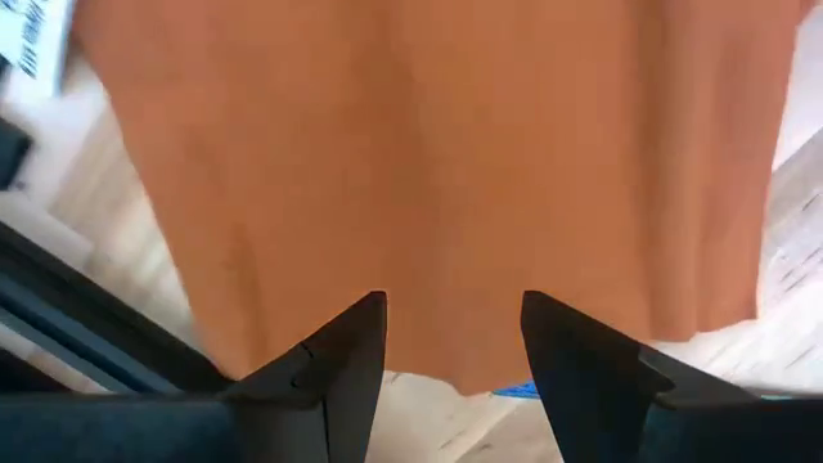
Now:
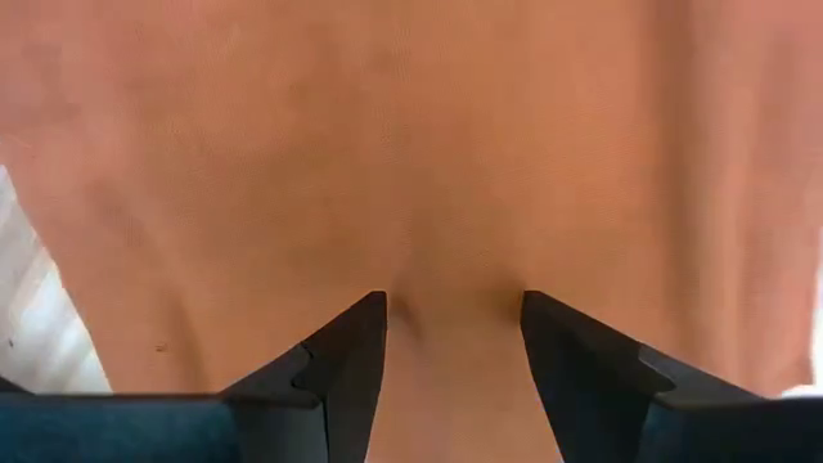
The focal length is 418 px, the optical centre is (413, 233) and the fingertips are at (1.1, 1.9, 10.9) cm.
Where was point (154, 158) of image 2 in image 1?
[238, 114]
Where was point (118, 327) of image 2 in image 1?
[195, 250]
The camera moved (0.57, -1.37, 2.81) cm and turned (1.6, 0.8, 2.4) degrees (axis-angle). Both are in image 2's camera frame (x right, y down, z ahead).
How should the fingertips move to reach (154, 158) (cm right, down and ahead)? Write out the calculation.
Same point in image 1: (238, 114)
Lens distortion: small
Corrected for the turn = (238, 114) rotated by (-1.6, -0.8, -2.4) degrees = (228, 133)
Disparity in x = 228 - 154 = 74 px
Pixels from centre = 228 - 413 = -185 px
Depth = (focal length * move right - pixels from centre * move ahead) / disparity = (418 * 0.57 - (-185) * 2.81) / 74 = (238.26 - (-519.85)) / 74 = 758.11 / 74 = 10.2 cm
Right of the camera = (x - centre x) * depth / focal length = (154 - 413) * 10.2 / 418 = -6.3 cm
Down from the camera = (y - centre y) * depth / focal length = (158 - 233) * 10.2 / 418 = -1.8 cm
From the fingertips = (right, down, depth) - fingertips = (-6.3, -1.8, 10.2) - (1.1, 1.9, 10.9) = (-7.4, -3.7, -0.7) cm
Between the fingers? no
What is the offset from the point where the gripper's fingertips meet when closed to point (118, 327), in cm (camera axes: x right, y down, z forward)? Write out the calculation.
Same point in image 1: (195, 250)
Lens distortion: small
Corrected for the turn = (195, 250) rotated by (-1.6, -0.8, -2.4) degrees = (188, 271)
Disparity in x = 188 - 118 = 70 px
Pixels from centre = 188 - 413 = -225 px
Depth = (focal length * move right - pixels from centre * move ahead) / disparity = (418 * 0.57 - (-225) * 2.81) / 70 = (238.26 - (-632.25)) / 70 = 870.51 / 70 = 12.4 cm
Right of the camera = (x - centre x) * depth / focal length = (118 - 413) * 12.4 / 418 = -8.8 cm
Down from the camera = (y - centre y) * depth / focal length = (327 - 233) * 12.4 / 418 = 2.8 cm
From the fingertips = (right, down, depth) - fingertips = (-8.8, 2.8, 12.4) - (1.1, 1.9, 10.9) = (-9.9, 0.9, 1.5) cm
Between the fingers? no
